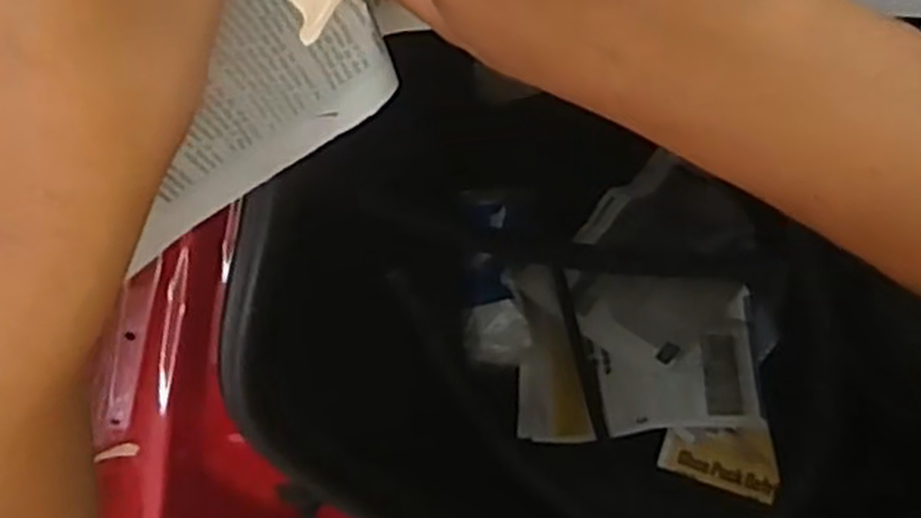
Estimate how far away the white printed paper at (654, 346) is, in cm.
99.9
